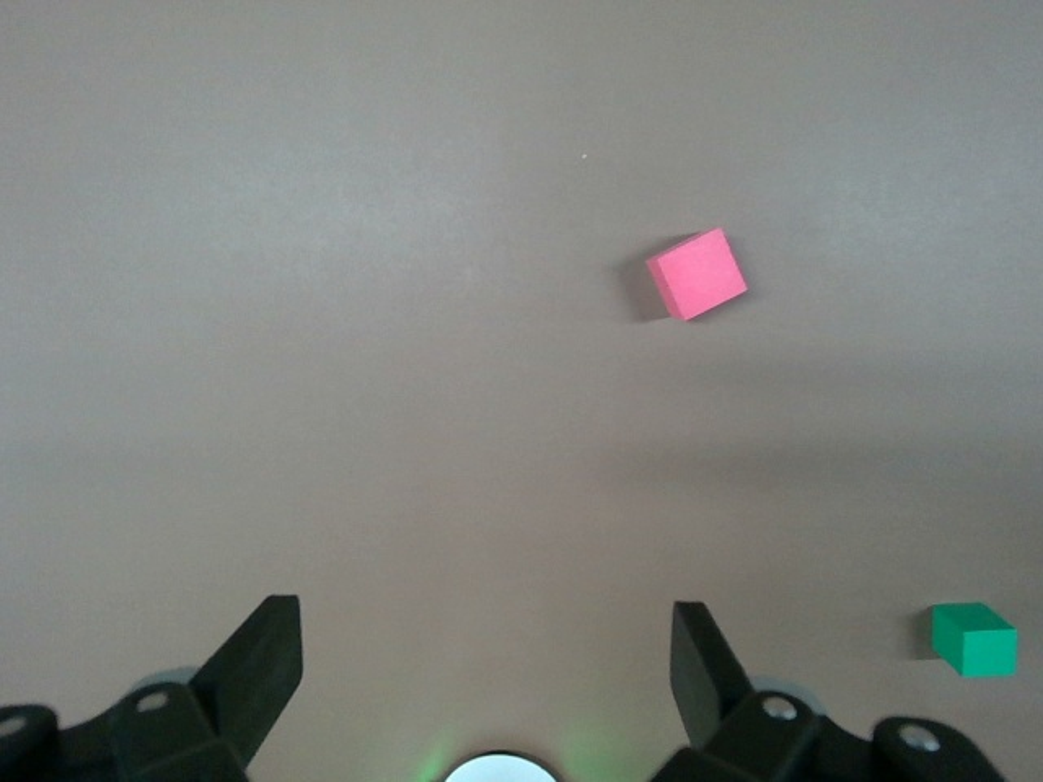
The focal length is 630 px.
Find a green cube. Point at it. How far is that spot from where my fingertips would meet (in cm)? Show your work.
Where the fingertips would meet: at (486, 636), depth ~ 16.4 cm
Green cube: at (972, 636), depth ~ 59.9 cm
Ahead = object depth - fingertip depth = 59.9 - 16.4 = 43.5 cm
Right of the fingertips ~ 43.7 cm
Down from the fingertips ~ 16.6 cm
Distance = sqrt(ahead**2 + right**2 + down**2) = sqrt(43.5**2 + 43.7**2 + 16.6**2) = 63.9 cm
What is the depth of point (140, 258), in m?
0.615
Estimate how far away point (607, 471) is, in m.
0.636
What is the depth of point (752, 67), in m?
0.558
